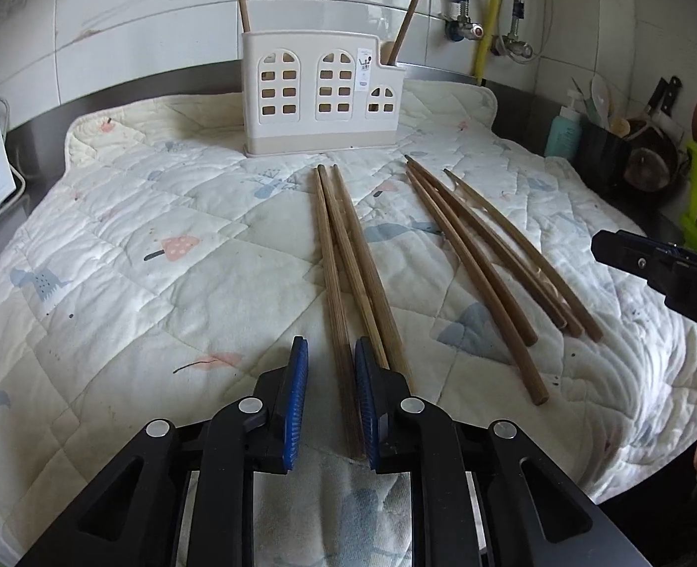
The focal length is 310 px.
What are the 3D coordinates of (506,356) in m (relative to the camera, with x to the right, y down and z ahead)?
(0.077, 0.036, 0.133)

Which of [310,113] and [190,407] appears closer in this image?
[190,407]

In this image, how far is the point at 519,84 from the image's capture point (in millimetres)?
515

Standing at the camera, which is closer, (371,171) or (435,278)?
(435,278)

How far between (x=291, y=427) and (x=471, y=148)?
462mm

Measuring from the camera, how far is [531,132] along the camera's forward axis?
568mm

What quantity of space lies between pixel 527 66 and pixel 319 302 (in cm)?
74.6

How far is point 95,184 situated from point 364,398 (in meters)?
0.379

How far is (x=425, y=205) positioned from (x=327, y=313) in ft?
0.460

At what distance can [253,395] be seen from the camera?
0.084 m

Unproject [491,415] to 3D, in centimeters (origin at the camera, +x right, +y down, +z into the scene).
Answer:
(6.0, 5.5, 10.9)

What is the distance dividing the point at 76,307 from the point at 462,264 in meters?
0.241

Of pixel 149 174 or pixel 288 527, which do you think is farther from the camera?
pixel 149 174

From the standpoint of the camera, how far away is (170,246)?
17.7cm

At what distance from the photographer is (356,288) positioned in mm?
160

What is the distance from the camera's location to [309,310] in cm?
15.0

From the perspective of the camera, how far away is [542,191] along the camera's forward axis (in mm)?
303

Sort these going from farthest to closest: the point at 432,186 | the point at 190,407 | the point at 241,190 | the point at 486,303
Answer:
the point at 432,186 → the point at 241,190 → the point at 486,303 → the point at 190,407

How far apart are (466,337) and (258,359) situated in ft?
0.322

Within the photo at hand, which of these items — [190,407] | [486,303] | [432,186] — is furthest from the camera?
[432,186]

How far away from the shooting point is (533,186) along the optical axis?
312 millimetres

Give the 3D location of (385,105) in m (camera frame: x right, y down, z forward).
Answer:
(0.047, -0.214, 0.326)

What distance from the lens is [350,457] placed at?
97 mm
